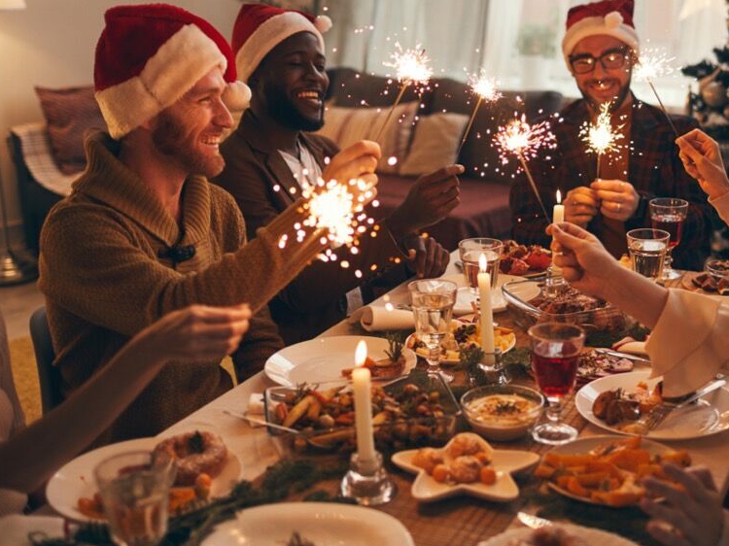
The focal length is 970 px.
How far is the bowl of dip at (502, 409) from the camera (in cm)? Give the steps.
Endpoints: (460, 411), (544, 411)
Real size ≈ 14.9 cm
Size in pixels = 544 - 460 = 84 px
Depth = focal length × real size / size in pixels = 970 × 14.9 / 84 = 172.1 cm
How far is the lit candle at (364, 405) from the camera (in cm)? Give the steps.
Endpoints: (361, 340), (367, 471)
Real size ≈ 19.7 cm
Size in pixels = √((367 - 361)² + (471 - 340)²) = 131 px
Depth = focal length × real size / size in pixels = 970 × 19.7 / 131 = 145.9 cm
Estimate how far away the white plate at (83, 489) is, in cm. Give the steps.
Endpoints: (45, 498), (235, 455)
Real size ≈ 30.3 cm
Size in pixels = √((235 - 45)² + (498 - 455)²) = 195 px
Depth = focal length × real size / size in pixels = 970 × 30.3 / 195 = 150.7 cm
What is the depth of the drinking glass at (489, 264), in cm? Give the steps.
Endpoints: (476, 237), (476, 288)
Real size ≈ 13.2 cm
Size in pixels = 288 - 237 = 51 px
Depth = focal length × real size / size in pixels = 970 × 13.2 / 51 = 251.1 cm
